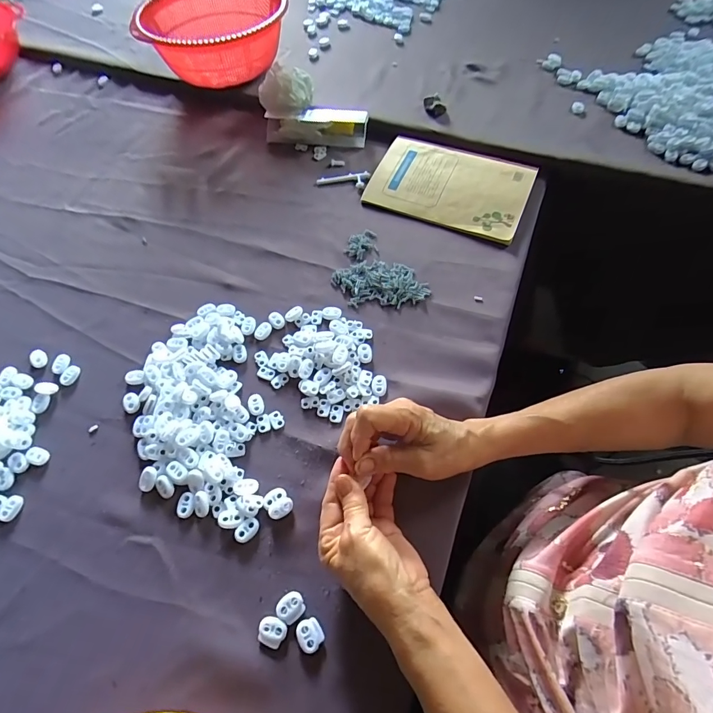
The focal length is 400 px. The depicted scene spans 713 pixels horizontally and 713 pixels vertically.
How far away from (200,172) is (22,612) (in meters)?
0.575

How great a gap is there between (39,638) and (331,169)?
24.47 inches

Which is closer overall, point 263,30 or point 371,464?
point 371,464

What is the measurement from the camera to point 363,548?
29.2cm

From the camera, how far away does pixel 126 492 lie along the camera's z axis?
0.383 meters

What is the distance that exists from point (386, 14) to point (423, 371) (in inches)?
31.85

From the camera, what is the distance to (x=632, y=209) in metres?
0.615

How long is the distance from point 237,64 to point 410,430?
676 millimetres

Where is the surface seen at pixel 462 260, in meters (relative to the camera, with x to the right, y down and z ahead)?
(0.135, -0.121, 0.512)

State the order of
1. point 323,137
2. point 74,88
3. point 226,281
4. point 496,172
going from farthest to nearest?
1. point 74,88
2. point 323,137
3. point 496,172
4. point 226,281

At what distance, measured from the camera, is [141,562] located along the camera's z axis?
0.355m

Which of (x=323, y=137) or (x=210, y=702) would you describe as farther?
(x=323, y=137)

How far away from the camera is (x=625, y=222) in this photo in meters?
0.642

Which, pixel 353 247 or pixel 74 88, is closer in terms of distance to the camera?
pixel 353 247

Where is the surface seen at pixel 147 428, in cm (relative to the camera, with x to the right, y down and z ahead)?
(-20.9, 7.2, 40.5)

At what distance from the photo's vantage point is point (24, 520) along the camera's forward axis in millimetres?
374

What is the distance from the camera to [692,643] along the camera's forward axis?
0.673 feet

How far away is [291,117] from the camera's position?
0.616 meters

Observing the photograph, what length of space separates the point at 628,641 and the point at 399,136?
2.085 feet

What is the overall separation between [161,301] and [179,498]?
0.806 feet

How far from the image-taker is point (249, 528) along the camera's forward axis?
1.185 feet

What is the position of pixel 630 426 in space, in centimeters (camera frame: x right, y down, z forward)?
(25.0, 6.4, 36.8)

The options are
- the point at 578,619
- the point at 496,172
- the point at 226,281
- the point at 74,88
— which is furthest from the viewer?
the point at 74,88
